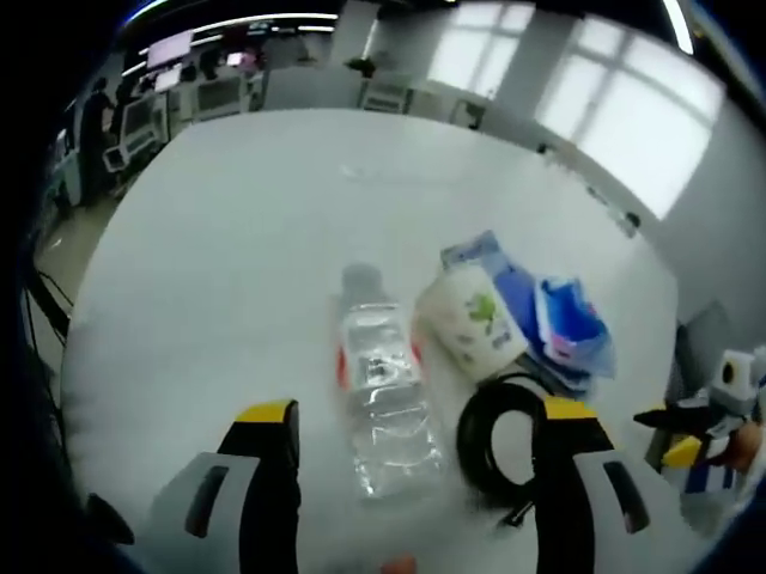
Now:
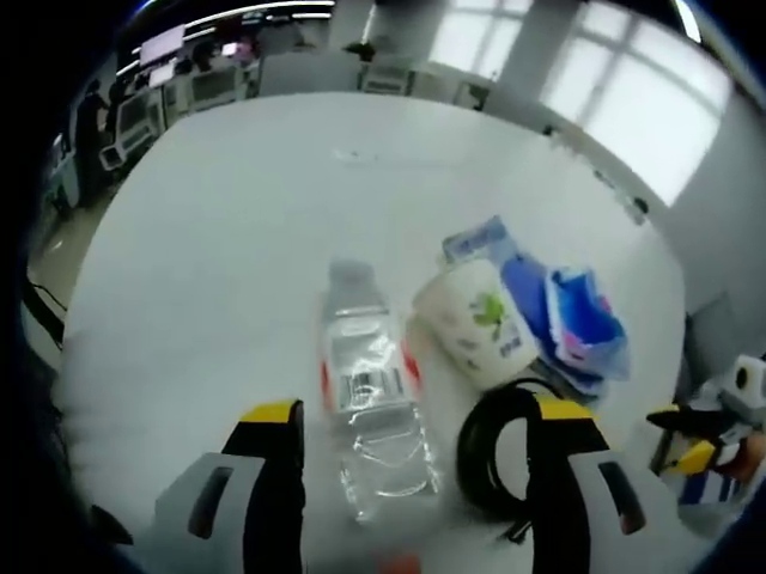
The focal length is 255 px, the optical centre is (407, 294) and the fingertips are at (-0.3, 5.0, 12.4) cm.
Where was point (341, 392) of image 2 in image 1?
[358, 374]
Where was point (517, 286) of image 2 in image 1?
[509, 293]
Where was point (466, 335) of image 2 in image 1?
[462, 331]
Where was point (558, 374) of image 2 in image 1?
[547, 371]
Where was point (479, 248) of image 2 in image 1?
[474, 258]
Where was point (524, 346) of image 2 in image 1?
[514, 340]
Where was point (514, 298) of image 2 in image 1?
[505, 302]
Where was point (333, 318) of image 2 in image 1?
[348, 311]
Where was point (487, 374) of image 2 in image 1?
[481, 366]
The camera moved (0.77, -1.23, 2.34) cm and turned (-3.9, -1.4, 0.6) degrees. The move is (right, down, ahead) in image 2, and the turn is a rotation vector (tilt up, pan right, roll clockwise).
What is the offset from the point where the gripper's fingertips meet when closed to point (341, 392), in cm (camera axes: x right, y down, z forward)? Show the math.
Match in image 1: (358, 374)
Lens distortion: too large to triangulate
Depth by eye ≈ 11.2 cm
Right of the camera ≈ -3.1 cm
Down from the camera ≈ 4.7 cm
From the fingertips = (right, down, depth) - fingertips = (-3.1, 4.7, 11.2) - (-0.3, 5.0, 12.4) = (-2.8, -0.3, -1.2) cm
Between the fingers? maybe
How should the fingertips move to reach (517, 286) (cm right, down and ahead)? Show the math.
Match in image 1: (509, 293)
Lens distortion: too large to triangulate
Depth by eye ≈ 24.7 cm
Right of the camera ≈ 11.4 cm
Down from the camera ≈ -0.9 cm
From the fingertips = (right, down, depth) - fingertips = (11.4, -0.9, 24.7) - (-0.3, 5.0, 12.4) = (11.7, -5.9, 12.3) cm
Between the fingers? no
